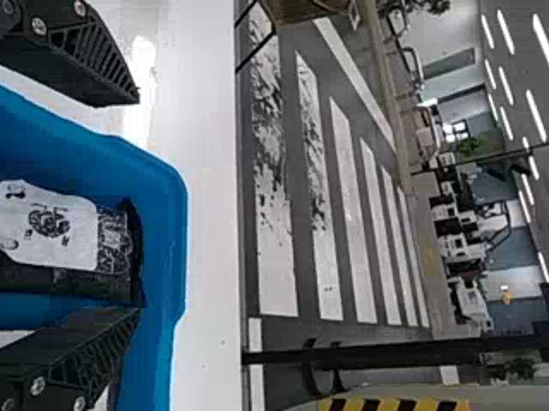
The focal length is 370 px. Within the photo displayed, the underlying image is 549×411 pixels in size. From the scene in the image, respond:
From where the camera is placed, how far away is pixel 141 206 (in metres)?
0.307

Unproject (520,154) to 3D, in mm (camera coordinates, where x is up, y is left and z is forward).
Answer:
(821, -3981, 5991)

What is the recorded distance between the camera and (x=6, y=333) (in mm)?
216

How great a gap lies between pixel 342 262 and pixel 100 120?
9.139ft

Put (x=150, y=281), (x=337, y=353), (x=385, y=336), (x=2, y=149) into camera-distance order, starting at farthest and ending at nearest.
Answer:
(x=385, y=336), (x=337, y=353), (x=150, y=281), (x=2, y=149)

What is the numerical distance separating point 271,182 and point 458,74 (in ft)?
18.900

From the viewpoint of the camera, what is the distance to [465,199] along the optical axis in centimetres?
663.8

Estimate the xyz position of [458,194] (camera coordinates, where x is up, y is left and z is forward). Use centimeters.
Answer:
(20.2, -331.3, 668.1)

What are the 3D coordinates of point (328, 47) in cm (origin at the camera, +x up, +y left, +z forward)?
(181.8, -61.7, 424.1)

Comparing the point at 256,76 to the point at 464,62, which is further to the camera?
the point at 464,62

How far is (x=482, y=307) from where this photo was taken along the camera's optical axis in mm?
6178

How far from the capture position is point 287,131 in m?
2.655

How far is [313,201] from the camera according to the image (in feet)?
9.095

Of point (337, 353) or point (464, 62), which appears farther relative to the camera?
point (464, 62)

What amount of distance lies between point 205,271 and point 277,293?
164.9cm

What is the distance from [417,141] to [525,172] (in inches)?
69.36

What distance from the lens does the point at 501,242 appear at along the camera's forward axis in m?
6.201

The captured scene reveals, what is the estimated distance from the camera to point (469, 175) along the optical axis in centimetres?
661.3

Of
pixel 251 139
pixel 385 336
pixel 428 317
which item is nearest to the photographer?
pixel 251 139

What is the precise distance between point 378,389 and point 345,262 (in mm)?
1003

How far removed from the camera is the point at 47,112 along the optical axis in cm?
22.9

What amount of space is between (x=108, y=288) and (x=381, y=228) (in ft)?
14.121

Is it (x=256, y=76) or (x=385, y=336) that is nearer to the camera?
(x=256, y=76)
